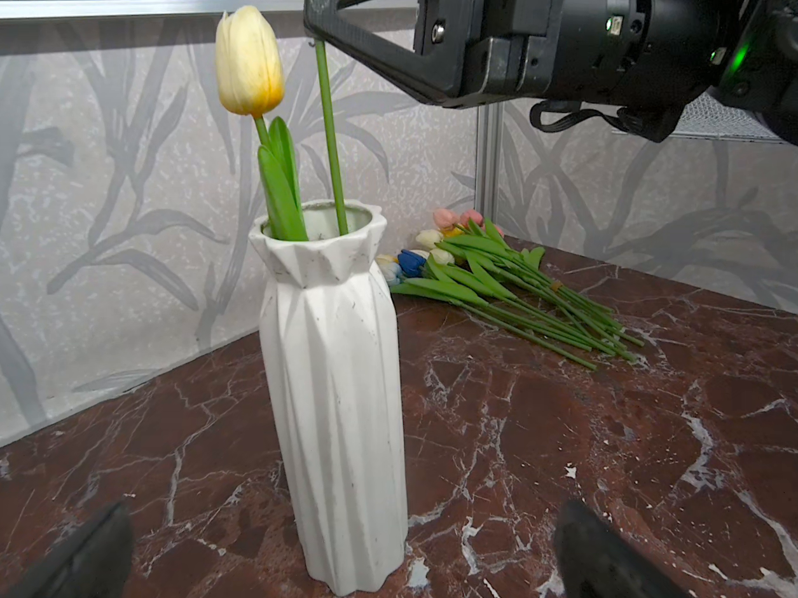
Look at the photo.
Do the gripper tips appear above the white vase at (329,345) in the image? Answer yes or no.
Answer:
no
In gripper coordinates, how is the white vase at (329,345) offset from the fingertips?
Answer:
0.4 cm to the left, 3.4 cm down, 11.6 cm forward
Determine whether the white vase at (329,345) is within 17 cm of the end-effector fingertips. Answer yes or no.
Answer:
yes
